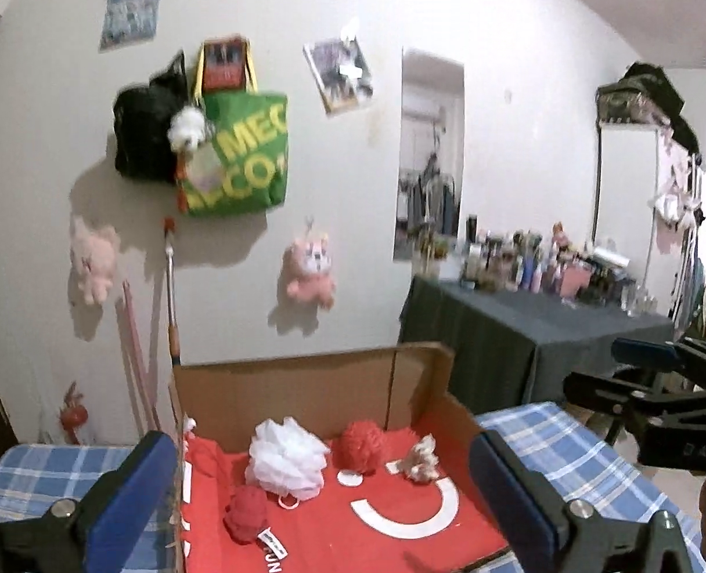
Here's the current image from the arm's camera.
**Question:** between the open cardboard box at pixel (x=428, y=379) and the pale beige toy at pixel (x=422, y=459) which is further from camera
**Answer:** open cardboard box

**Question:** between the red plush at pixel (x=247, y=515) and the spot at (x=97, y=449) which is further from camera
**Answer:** spot at (x=97, y=449)

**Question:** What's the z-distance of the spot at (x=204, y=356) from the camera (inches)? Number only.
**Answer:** 48.3

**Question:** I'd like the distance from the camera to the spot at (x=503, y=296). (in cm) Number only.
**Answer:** 121.8

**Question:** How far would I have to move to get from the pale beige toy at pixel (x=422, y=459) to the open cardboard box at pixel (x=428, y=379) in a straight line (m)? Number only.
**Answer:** 0.127

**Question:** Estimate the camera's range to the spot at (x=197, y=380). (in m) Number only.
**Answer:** 0.377

